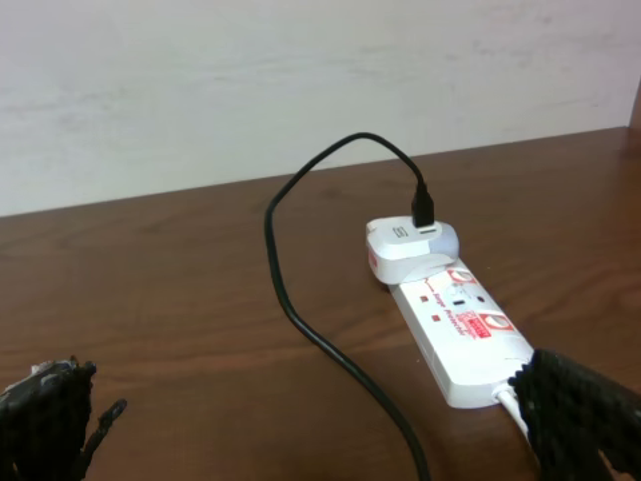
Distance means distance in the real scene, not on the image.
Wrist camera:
Going straight from pixel column 190, row 80 to pixel column 123, row 457 covers 438mm.
Between pixel column 239, row 328 and pixel column 190, row 80, the one more in the foreground is pixel column 239, row 328.
In the depth comparison of pixel column 211, row 454 and pixel column 234, row 68, the closer one is pixel column 211, row 454.
In camera coordinates, pixel column 123, row 457 has a depth of 260mm.
